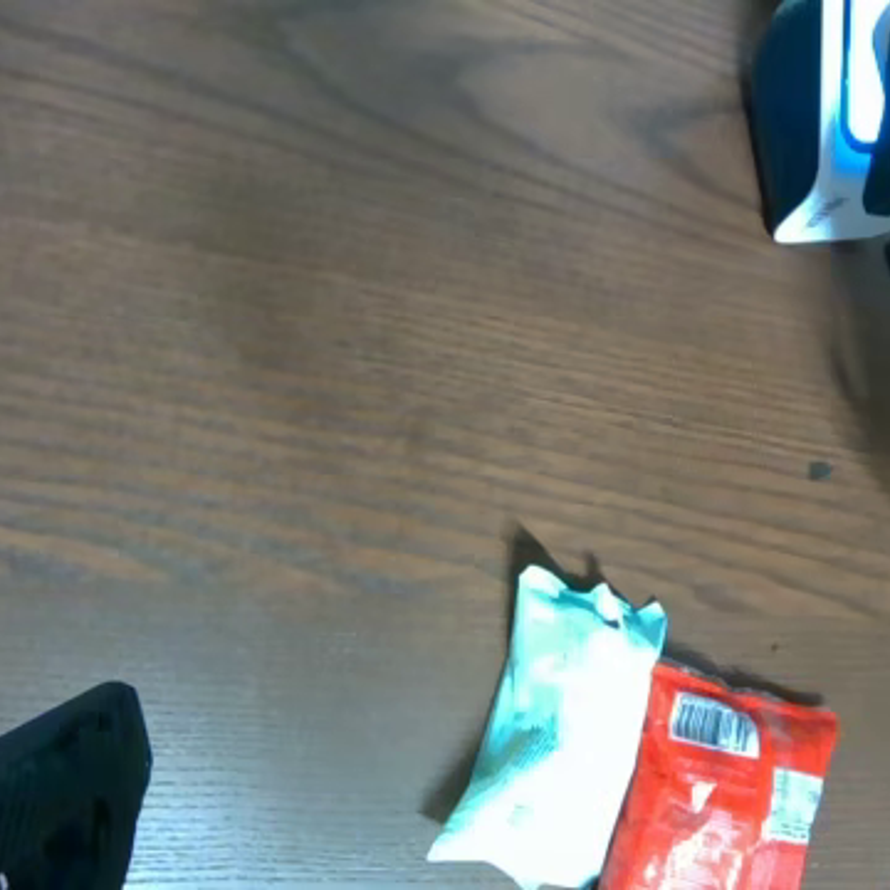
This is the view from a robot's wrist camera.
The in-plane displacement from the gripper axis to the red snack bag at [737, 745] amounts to 4 inches right and 8 inches down.
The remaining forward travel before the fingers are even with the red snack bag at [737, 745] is 8 inches.
